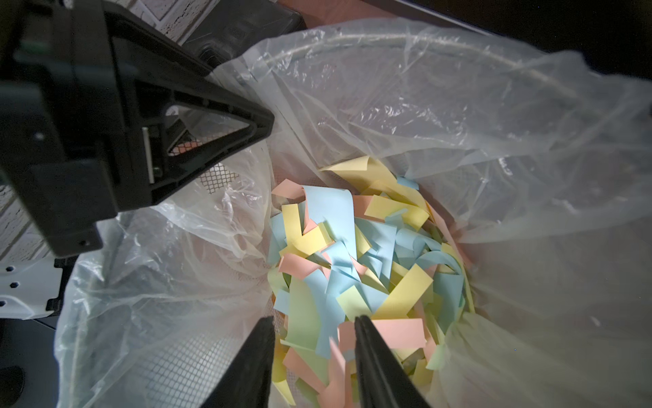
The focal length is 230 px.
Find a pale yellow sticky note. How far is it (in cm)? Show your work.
Location: (415, 282)
Edges: (386, 318), (424, 271)
Size in pixels = √((424 − 386)² + (318 − 271)²) = 60 px
Real size ≈ 4.6 cm
Depth = focal length × real size / size in pixels = 230 × 4.6 / 60 = 17.6 cm
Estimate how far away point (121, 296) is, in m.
0.122
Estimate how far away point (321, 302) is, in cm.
19.7
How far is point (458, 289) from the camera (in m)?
0.172
